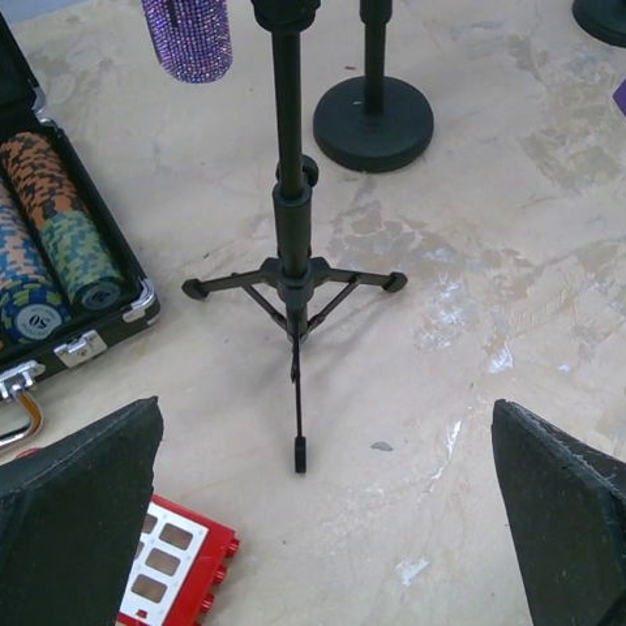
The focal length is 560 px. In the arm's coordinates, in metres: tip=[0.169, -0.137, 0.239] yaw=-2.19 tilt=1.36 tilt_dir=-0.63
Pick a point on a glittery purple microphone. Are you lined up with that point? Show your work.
Glittery purple microphone: at (192, 68)
Spot straight below the gripper: (325, 541)
Gap right in the image ≈ -0.072 m
Gap up in the image ≈ 0.192 m
Image right, in the arm's axes = (cos(yaw), sin(yaw)) = (cos(-2.19), sin(-2.19)) = (-0.580, -0.814)
Image up, in the arm's axes = (-sin(yaw), cos(yaw)) = (0.814, -0.580)
Move = gap right * image right + gap up * image up = -0.072 * (-0.580, -0.814) + 0.192 * (0.814, -0.580) = (0.198, -0.053) m
Target = tip + move = (0.169, -0.137) + (0.198, -0.053) = (0.367, -0.190) m
Distance to move = sqrt(0.198^2 + (-0.053)^2) = 0.205 m
Lined up (within 0.02 m)? 0.205 >= 0.02, so no
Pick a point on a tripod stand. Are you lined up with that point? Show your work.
Tripod stand: at (296, 273)
Spot straight below the gripper: (325, 541)
Gap right in the image ≈ -0.020 m
Gap up in the image ≈ 0.130 m
Image right, in the arm's axes = (cos(yaw), sin(yaw)) = (cos(-2.19), sin(-2.19)) = (-0.580, -0.814)
Image up, in the arm's axes = (-sin(yaw), cos(yaw)) = (0.814, -0.580)
Move = gap right * image right + gap up * image up = -0.020 * (-0.580, -0.814) + 0.130 * (0.814, -0.580) = (0.117, -0.059) m
Target = tip + move = (0.169, -0.137) + (0.117, -0.059) = (0.286, -0.196) m
Distance to move = sqrt(0.117^2 + (-0.059)^2) = 0.131 m
Lined up (within 0.02 m)? 0.131 >= 0.02, so no
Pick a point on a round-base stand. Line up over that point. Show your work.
Round-base stand: at (377, 142)
Spot straight below the gripper: (325, 541)
Gap right in the image ≈ 0.038 m
Gap up in the image ≈ 0.326 m
Image right, in the arm's axes = (cos(yaw), sin(yaw)) = (cos(-2.19), sin(-2.19)) = (-0.580, -0.814)
Image up, in the arm's axes = (-sin(yaw), cos(yaw)) = (0.814, -0.580)
Move = gap right * image right + gap up * image up = 0.038 * (-0.580, -0.814) + 0.326 * (0.814, -0.580) = (0.243, -0.220) m
Target = tip + move = (0.169, -0.137) + (0.243, -0.220) = (0.412, -0.357) m
Distance to move = sqrt(0.243^2 + (-0.220)^2) = 0.328 m
Lined up before moving (within 0.02 m)? 0.328 >= 0.02, so no
